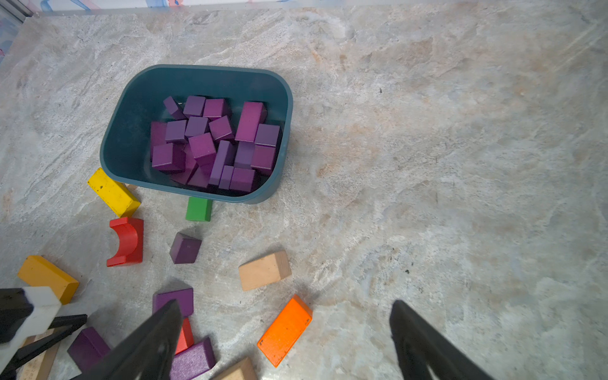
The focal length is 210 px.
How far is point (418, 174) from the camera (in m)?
0.284
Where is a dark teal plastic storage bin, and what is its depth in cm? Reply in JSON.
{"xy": [237, 85], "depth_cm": 29.3}
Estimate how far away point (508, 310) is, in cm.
23.5
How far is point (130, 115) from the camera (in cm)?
30.2
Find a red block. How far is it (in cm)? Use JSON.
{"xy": [127, 227], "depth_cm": 30.0}
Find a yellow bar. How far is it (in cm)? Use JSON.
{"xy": [110, 190], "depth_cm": 32.5}
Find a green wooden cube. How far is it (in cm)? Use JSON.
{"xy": [199, 206], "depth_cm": 30.0}
